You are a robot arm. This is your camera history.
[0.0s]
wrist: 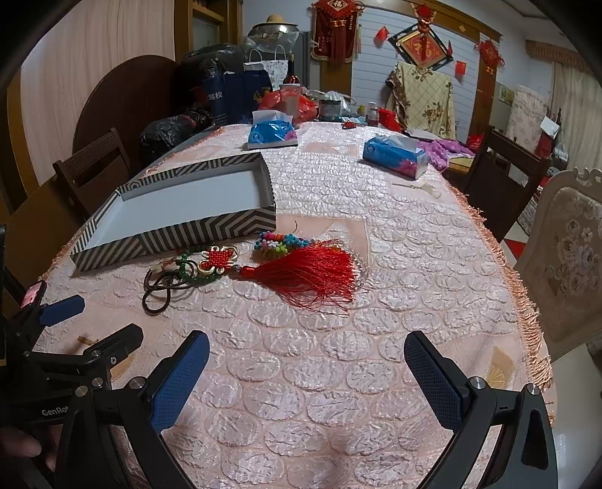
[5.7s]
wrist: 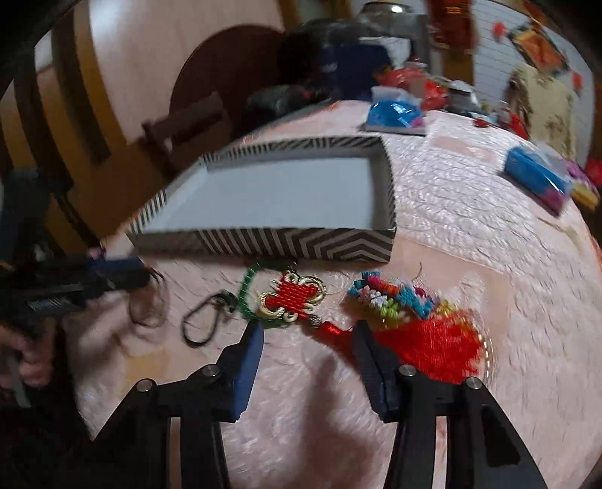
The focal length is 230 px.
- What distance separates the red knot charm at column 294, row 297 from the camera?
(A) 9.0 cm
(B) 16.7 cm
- (B)
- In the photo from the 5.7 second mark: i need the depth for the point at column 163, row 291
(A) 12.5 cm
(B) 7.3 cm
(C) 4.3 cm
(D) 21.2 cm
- (D)
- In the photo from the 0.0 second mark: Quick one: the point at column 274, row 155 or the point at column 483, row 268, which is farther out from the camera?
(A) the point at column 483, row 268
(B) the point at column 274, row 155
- (B)
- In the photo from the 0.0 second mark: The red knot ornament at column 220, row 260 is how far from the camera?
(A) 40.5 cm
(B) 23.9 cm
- (B)
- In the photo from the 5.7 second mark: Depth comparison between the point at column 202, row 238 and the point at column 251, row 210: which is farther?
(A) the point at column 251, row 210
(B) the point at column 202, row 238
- (A)
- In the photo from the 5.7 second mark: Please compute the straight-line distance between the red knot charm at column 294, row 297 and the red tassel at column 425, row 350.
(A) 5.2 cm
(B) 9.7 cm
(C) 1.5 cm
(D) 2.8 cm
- (B)
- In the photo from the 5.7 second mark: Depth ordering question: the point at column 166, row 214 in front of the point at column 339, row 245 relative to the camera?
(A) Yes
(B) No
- (B)
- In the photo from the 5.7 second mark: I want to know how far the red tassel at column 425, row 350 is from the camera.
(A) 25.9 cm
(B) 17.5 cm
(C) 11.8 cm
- (C)
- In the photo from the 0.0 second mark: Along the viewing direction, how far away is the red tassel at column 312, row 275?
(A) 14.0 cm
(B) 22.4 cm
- (B)
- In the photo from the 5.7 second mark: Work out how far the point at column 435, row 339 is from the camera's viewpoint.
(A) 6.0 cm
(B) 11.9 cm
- (B)
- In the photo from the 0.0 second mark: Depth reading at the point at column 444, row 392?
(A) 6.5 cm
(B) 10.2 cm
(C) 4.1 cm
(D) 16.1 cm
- (A)
